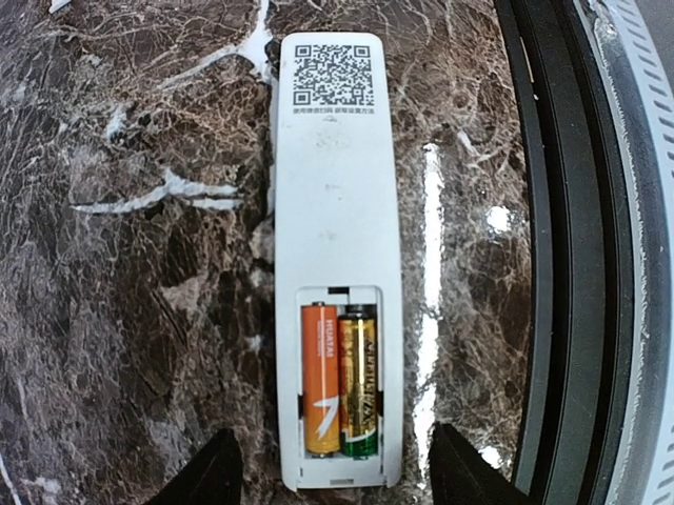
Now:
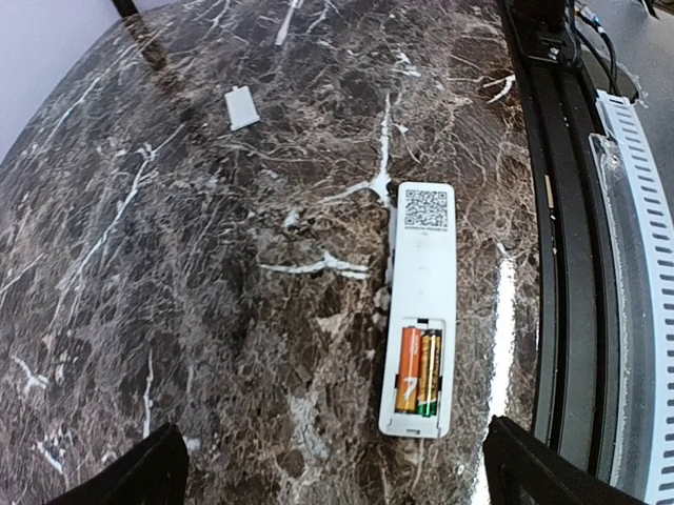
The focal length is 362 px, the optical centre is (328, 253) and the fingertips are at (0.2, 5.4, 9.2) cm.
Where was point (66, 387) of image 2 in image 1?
out of view
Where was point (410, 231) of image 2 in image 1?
[304, 117]
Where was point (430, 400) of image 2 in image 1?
[364, 434]
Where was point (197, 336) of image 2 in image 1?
[15, 334]
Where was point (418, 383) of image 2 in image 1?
[341, 406]
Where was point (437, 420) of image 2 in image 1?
[380, 462]
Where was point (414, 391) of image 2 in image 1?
[334, 420]
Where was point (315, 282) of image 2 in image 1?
[153, 225]
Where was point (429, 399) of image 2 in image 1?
[362, 432]
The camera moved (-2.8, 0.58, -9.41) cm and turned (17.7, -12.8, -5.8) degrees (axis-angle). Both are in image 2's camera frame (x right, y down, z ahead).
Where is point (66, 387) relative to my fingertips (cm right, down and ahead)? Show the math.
Same point in image 1: out of view, so can't triangulate
Estimated depth ≈ 21.6 cm
Right of the camera ≈ -20.3 cm
Down from the camera ≈ 10.4 cm
Offset = (right, down, depth) - fingertips = (-20.3, 10.4, 21.6) - (0.2, 5.4, 9.2) = (-20.5, 5.0, 12.4) cm
Is that point where the fingertips would close? no
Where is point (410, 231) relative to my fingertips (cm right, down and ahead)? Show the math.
Same point in image 1: (304, 117)
Lens distortion: too large to triangulate
Estimated depth ≈ 20.4 cm
Right of the camera = (x - centre x) * depth / focal length = (410 - 328) * 20.4 / 362 = 4.6 cm
Down from the camera = (y - centre y) * depth / focal length = (231 - 253) * 20.4 / 362 = -1.2 cm
Offset = (right, down, depth) - fingertips = (4.6, -1.2, 20.4) - (0.2, 5.4, 9.2) = (4.4, -6.6, 11.2) cm
Is that point where the fingertips would close? no
